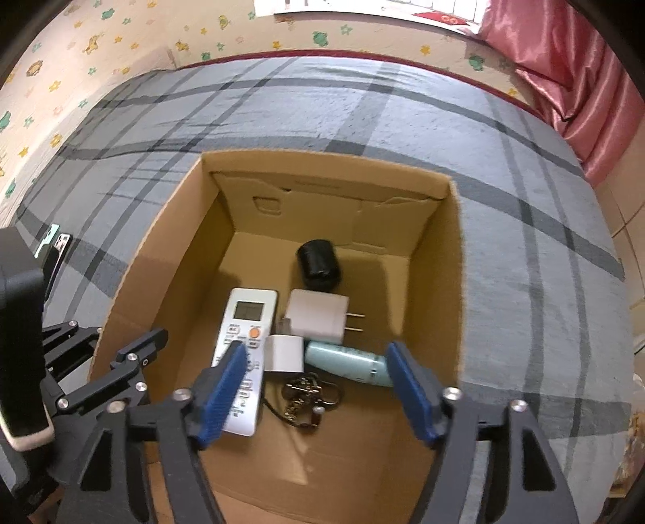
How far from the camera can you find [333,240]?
257 mm

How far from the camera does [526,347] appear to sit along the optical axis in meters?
0.20

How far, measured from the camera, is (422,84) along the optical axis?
1.501 feet

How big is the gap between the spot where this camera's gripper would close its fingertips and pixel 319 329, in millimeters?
69

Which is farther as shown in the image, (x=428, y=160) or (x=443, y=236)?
(x=428, y=160)

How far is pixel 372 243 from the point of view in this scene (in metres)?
0.25

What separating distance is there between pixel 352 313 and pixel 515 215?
30.0 cm

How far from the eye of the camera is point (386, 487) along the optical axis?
141mm

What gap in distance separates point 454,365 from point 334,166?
0.513ft

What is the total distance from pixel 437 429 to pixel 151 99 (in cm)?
110.6

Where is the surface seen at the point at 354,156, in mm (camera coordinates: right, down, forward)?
(27, -90, 165)

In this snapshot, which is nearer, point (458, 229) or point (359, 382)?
point (458, 229)

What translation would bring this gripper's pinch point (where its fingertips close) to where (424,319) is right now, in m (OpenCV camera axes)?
(0.081, -0.006, 0.049)

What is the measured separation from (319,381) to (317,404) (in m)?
0.02

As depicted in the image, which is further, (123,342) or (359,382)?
(359,382)

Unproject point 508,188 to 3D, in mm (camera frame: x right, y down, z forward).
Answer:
(318, -153, 305)

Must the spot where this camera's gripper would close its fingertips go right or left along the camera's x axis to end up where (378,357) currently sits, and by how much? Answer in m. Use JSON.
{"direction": "right", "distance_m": 0.048}

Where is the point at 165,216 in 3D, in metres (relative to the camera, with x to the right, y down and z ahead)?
(-0.120, -0.049, 0.164)

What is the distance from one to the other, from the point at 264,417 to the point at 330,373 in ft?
0.23

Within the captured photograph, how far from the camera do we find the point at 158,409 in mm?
66

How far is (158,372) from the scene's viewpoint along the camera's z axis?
180mm

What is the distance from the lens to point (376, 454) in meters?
0.17

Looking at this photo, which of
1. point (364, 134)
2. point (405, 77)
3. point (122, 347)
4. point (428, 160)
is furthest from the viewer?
point (405, 77)

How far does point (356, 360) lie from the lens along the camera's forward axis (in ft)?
0.62

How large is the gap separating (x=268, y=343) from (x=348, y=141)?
326 millimetres

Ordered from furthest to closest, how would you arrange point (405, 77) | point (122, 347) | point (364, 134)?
point (405, 77), point (364, 134), point (122, 347)

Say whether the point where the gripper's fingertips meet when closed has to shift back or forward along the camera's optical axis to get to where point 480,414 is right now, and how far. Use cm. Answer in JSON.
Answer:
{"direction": "back", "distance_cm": 6.5}
